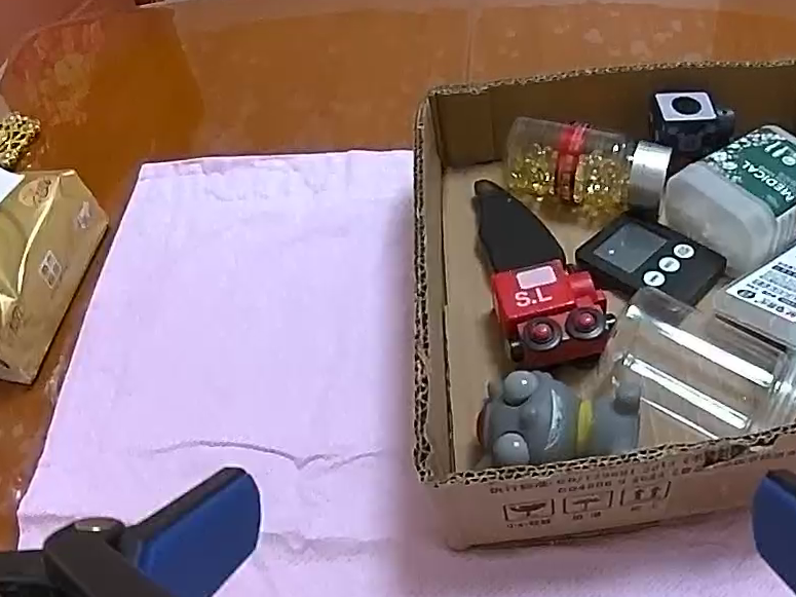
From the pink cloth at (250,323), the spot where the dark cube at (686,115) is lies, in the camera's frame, 0.25 m right, 0.12 m up and 0.02 m forward.
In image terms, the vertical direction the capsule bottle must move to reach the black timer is down.
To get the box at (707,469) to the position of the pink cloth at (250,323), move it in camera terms 0.22 m left, 0.05 m up and 0.13 m forward.
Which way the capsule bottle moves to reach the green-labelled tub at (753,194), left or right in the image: right.
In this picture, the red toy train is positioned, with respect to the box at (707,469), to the left.
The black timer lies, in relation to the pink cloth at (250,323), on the right side of it in the image.
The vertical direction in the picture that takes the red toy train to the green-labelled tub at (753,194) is up.
